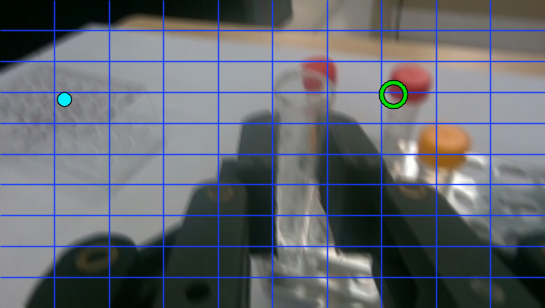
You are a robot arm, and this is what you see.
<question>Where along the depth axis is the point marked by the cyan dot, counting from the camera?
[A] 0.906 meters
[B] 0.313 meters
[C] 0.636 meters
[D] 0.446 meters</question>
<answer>[B] 0.313 meters</answer>
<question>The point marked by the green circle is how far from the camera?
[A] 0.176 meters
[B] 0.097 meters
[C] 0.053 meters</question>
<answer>[A] 0.176 meters</answer>
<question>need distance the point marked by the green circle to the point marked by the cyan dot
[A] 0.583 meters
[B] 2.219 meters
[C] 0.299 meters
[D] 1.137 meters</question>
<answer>[C] 0.299 meters</answer>
